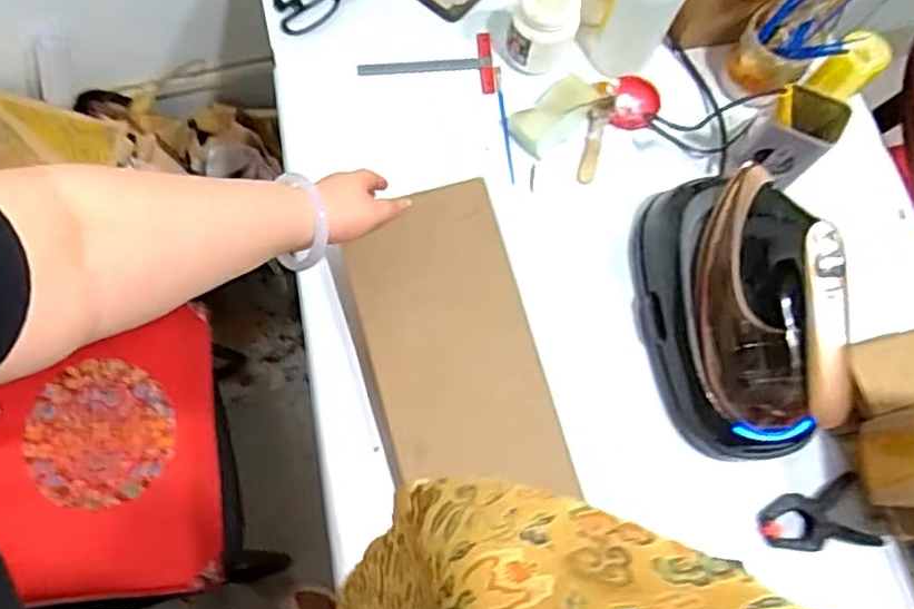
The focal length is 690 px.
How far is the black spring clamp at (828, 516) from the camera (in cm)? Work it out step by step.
Edges: (756, 519), (878, 519)
True size ≈ 12.4 cm
Apparent size = 878 - 756 = 122 px
Depth = focal length × true size / apparent size = 690 × 12.4 / 122 = 70.1 cm
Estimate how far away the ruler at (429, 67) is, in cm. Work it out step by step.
Edges: (357, 74), (491, 39)
True size ≈ 17.6 cm
Apparent size = √((491 - 357)² + (74 - 39)²) = 138 px
Depth = focal length × true size / apparent size = 690 × 17.6 / 138 = 88.0 cm
